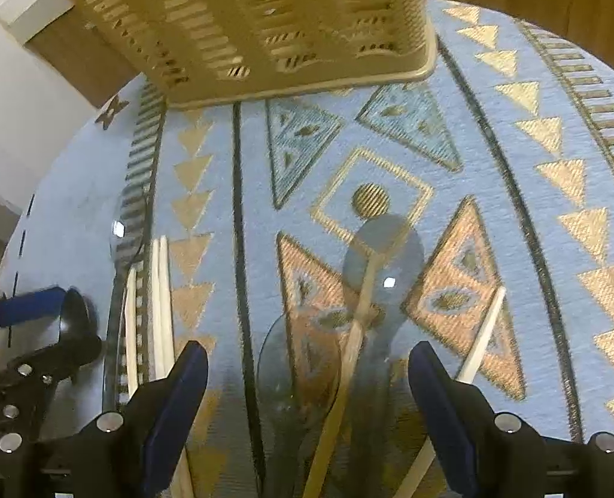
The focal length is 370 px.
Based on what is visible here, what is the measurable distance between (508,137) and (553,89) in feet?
0.166

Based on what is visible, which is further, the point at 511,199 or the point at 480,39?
the point at 480,39

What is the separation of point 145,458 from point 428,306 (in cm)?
11.7

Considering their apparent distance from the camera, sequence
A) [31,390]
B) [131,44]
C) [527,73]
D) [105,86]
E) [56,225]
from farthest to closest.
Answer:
[105,86] → [56,225] → [131,44] → [527,73] → [31,390]

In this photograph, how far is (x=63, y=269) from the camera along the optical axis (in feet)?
0.754

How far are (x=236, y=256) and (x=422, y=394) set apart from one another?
113 mm

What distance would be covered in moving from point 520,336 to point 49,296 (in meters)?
0.266

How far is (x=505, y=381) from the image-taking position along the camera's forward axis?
0.401 feet

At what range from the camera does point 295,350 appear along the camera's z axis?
0.507 feet

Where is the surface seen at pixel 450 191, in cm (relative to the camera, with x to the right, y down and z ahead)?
(6.5, -2.6, 15.8)

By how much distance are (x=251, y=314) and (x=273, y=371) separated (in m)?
0.029

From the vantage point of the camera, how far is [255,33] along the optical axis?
17.0 centimetres

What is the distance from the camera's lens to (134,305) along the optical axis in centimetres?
19.2

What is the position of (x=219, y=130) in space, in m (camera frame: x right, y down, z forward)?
(-0.055, -0.075, 0.221)

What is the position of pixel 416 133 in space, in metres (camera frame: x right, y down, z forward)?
(0.055, -0.059, 0.174)

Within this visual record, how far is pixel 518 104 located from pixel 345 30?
9.8 centimetres

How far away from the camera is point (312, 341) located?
15.4cm

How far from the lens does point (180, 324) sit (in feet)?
0.585

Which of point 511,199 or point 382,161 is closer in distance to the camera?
point 511,199

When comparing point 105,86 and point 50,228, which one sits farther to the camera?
point 105,86

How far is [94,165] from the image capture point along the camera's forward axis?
0.859 feet

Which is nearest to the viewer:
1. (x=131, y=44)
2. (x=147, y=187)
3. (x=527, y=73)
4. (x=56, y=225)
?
(x=527, y=73)

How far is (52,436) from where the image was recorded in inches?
7.19
